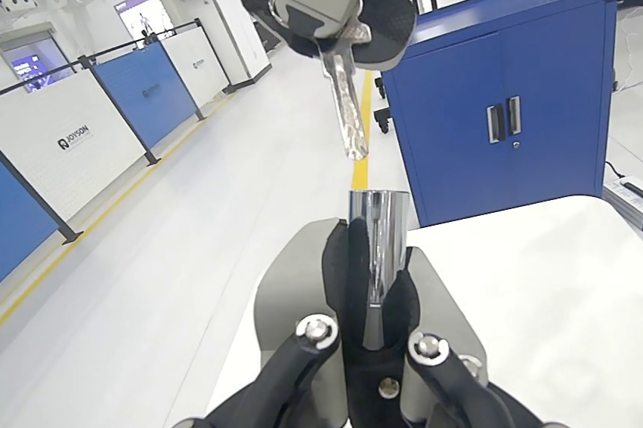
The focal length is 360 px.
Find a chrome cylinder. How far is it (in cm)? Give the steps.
Position in the image: (380, 214)
Opposite edges: (373, 349), (380, 190)
Span in the image = √((380 − 373)² + (349 − 190)²) = 159 px
True span ≈ 4.8 cm
Distance = focal length × true span ÷ span in the image = 360 × 4.8 ÷ 159 = 10.9 cm
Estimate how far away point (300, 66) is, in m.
5.625
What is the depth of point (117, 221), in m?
2.882
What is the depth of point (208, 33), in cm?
513.6
